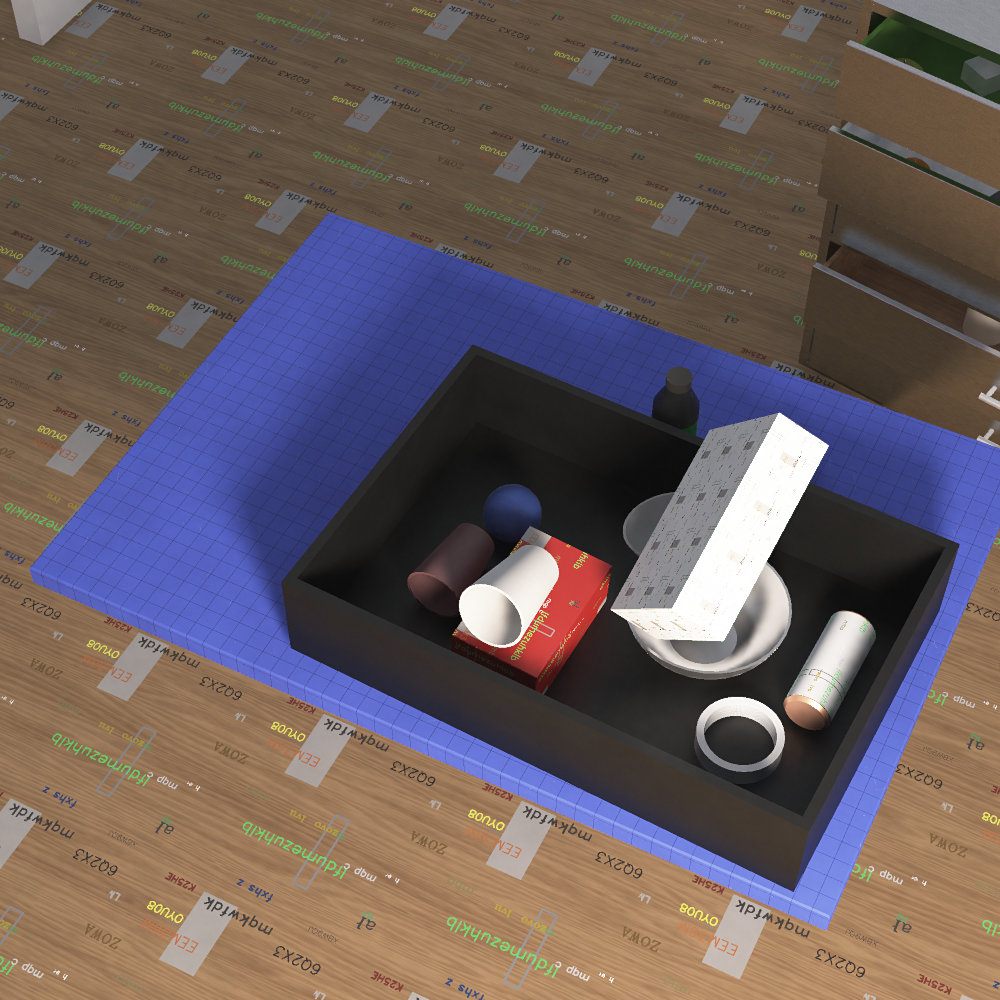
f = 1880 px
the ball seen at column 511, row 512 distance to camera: 2.10 meters
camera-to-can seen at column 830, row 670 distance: 1.98 meters
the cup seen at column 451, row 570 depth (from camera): 2.04 meters
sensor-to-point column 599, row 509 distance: 2.18 meters
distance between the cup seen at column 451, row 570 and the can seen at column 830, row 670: 0.42 meters
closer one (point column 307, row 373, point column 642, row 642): Point column 642, row 642
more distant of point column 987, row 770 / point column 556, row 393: Point column 987, row 770
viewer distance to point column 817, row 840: 1.88 meters
